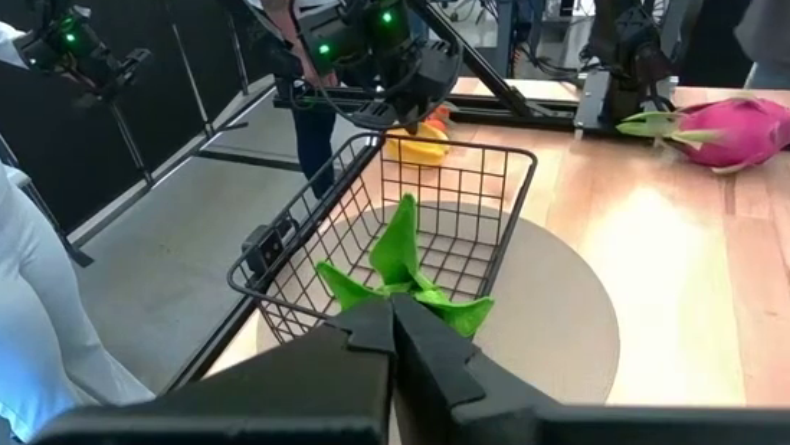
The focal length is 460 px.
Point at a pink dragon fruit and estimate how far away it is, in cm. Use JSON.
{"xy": [730, 133], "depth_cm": 57.1}
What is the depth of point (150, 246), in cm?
213.6
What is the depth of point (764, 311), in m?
0.45
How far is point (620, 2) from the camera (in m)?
0.60
